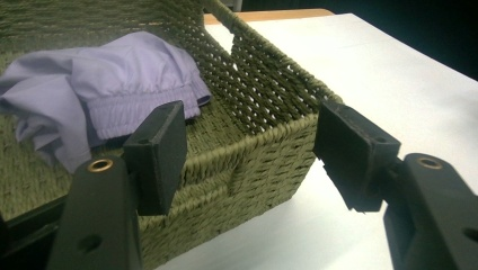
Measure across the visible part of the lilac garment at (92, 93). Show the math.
Actual size ≈ 20.8 cm
Edges: (16, 129), (185, 50)
Apparent size = sqrt((185 - 16)^2 + (129 - 50)^2) = 187 px
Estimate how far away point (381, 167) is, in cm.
7.7
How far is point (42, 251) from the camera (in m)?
0.062
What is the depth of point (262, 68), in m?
0.225
